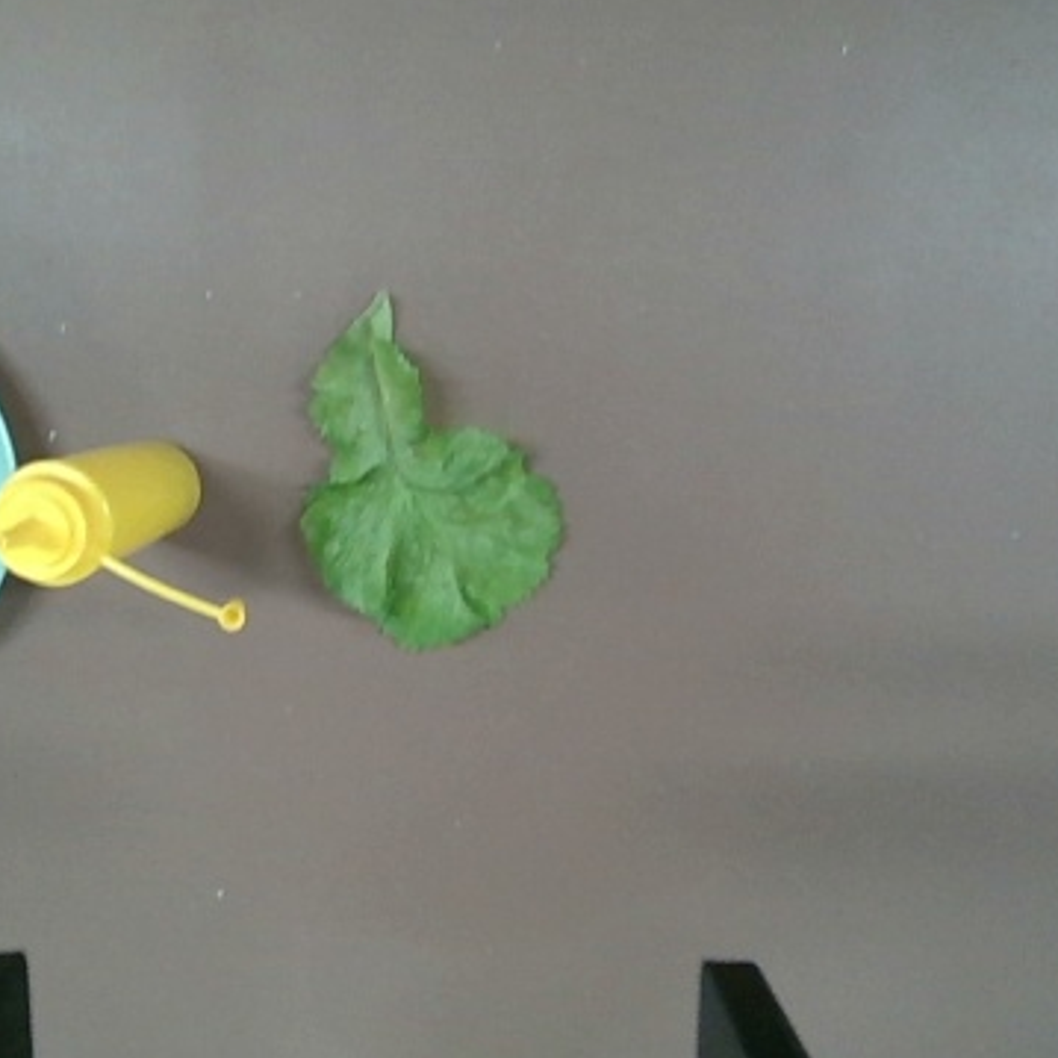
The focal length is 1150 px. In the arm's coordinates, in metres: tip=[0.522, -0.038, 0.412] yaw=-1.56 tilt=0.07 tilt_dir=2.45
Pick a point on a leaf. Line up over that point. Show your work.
Leaf: pixel (431, 529)
Where the gripper would land: (455, 554)
Gap right in the picture ≈ -0.011 m
Gap up in the picture ≈ 0.013 m
Picture right, in the arm's axes = (cos(yaw), sin(yaw)) = (cos(-1.56), sin(-1.56)) = (0.011, -1.000)
Picture up, in the arm's axes = (-sin(yaw), cos(yaw)) = (1.000, 0.011)
Move = gap right · picture right + gap up · picture up = -0.011 · (0.011, -1.000) + 0.013 · (1.000, 0.011) = (0.013, 0.011) m
Goal = tip + move = (0.522, -0.038) + (0.013, 0.011) = (0.535, -0.027) m
Distance to move = √(0.013² + 0.011²) = 0.017 m
Lined up before moving (within 0.02 m)? 0.017 < 0.02, so yes
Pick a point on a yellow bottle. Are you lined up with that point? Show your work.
Yellow bottle: pixel (72, 514)
Where the gripper would land: (455, 554)
Gap right in the picture ≈ -0.138 m
Gap up in the picture ≈ 0.038 m
Picture right, in the arm's axes = (cos(yaw), sin(yaw)) = (cos(-1.56), sin(-1.56)) = (0.011, -1.000)
Picture up, in the arm's axes = (-sin(yaw), cos(yaw)) = (1.000, 0.011)
Move = gap right · picture right + gap up · picture up = -0.138 · (0.011, -1.000) + 0.038 · (1.000, 0.011) = (0.036, 0.138) m
Goal = tip + move = (0.522, -0.038) + (0.036, 0.138) = (0.558, 0.100) m
Distance to move = √(0.036² + 0.138²) = 0.143 m
Lined up (within 0.02 m)? 0.143 ≥ 0.02, so no
